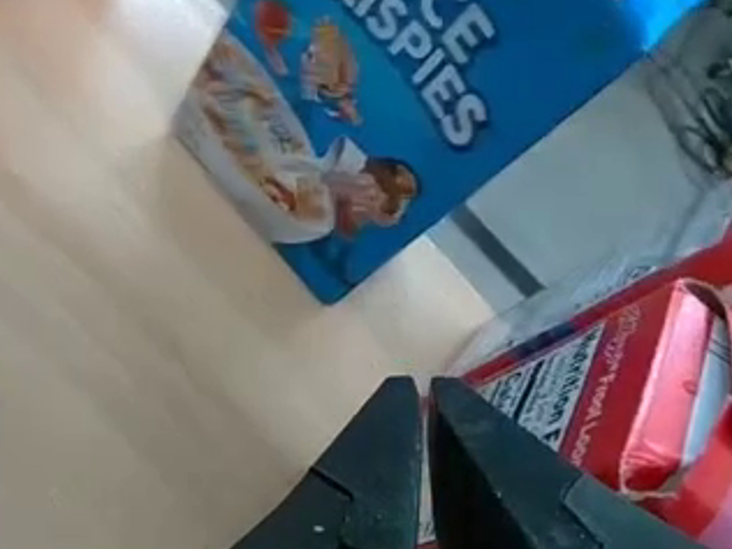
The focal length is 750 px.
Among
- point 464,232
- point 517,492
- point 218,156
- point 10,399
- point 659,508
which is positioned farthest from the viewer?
point 464,232

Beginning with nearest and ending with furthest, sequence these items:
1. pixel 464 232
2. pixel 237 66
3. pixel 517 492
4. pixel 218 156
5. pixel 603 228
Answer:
pixel 517 492 < pixel 237 66 < pixel 218 156 < pixel 464 232 < pixel 603 228

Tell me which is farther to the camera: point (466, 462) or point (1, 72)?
point (1, 72)

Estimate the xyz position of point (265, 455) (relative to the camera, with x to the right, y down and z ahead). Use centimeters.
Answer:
(-2.6, 4.6, 19.2)

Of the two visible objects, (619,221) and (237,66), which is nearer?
(237,66)

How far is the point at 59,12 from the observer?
0.719 ft

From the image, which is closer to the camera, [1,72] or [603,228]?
[1,72]

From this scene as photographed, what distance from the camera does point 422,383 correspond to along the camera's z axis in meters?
0.227

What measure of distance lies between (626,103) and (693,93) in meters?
0.418

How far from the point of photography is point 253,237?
22.0 cm

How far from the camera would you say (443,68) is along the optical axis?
0.518 ft

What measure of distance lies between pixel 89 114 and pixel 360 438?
161 millimetres

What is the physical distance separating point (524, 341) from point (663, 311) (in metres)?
0.060

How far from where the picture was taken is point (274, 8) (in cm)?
17.5

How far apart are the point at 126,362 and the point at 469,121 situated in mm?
100

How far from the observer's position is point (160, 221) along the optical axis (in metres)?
0.207

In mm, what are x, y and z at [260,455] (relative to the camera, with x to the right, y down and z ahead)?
(-27, 46, 192)

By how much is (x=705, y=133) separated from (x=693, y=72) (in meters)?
0.271

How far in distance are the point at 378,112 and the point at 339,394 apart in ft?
0.266

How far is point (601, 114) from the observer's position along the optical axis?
7.251ft

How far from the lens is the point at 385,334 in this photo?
0.229m

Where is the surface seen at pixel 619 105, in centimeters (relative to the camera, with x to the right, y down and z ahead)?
(76.8, -51.1, 229.2)

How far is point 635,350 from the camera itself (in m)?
0.119
